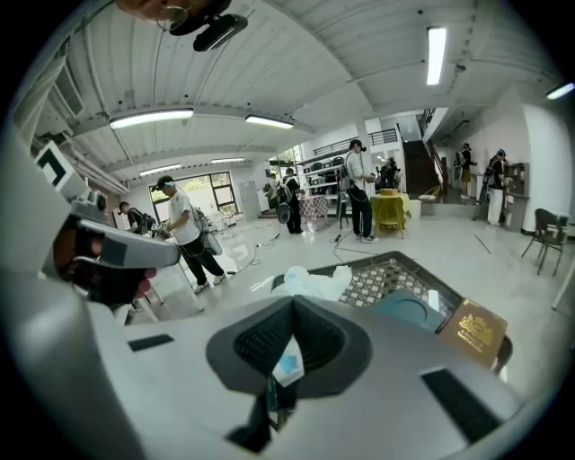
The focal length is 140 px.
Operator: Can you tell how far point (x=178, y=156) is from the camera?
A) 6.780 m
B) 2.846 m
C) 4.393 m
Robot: B
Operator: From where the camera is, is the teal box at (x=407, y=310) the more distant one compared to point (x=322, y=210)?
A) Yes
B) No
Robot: B
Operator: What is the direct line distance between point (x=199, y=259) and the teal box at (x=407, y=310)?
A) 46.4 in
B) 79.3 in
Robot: B
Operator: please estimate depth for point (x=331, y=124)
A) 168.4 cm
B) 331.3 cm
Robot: B
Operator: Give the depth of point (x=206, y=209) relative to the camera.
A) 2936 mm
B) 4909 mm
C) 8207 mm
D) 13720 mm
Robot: B
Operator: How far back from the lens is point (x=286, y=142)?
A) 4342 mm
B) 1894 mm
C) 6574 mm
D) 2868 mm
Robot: A
